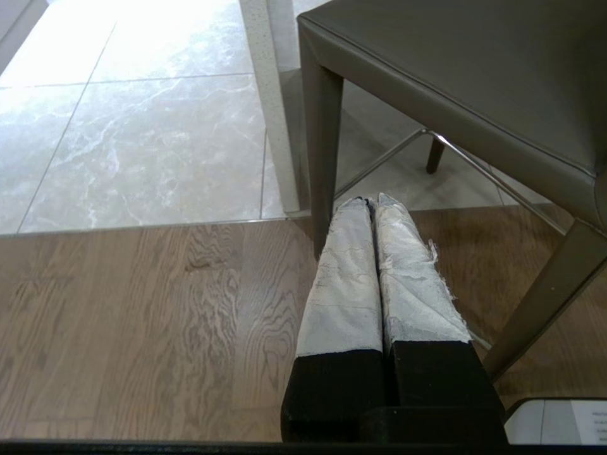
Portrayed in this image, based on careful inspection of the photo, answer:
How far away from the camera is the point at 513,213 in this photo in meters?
0.96

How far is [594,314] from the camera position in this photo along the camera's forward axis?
2.633 feet

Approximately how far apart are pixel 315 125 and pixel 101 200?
73.2 cm

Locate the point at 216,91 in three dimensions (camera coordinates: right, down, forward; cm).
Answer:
(-27.0, -42.8, 131.5)

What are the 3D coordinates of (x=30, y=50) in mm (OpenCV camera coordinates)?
(-966, -627, 1522)

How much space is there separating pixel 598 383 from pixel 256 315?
682 mm

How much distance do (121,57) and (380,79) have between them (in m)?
1.33

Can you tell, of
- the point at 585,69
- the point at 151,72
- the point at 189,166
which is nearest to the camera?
the point at 585,69

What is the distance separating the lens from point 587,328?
78.8 centimetres

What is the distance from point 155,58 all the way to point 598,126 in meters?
1.43

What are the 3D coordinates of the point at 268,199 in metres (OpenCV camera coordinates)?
(-0.086, -0.071, 1.046)

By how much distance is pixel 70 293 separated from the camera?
0.94m

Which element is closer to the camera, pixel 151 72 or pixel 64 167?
pixel 64 167

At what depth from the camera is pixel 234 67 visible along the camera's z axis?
1.38 meters

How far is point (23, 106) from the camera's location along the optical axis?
4.386ft

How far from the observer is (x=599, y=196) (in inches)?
12.26

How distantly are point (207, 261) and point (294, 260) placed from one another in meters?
0.20

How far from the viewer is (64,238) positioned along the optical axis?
103.0 cm

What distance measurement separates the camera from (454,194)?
1005 millimetres

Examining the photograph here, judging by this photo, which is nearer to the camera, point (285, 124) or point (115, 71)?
point (285, 124)

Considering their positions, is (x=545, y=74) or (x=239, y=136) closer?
(x=545, y=74)

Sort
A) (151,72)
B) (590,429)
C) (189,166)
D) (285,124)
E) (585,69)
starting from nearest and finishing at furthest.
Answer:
1. (585,69)
2. (590,429)
3. (285,124)
4. (189,166)
5. (151,72)

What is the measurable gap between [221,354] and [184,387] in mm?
90
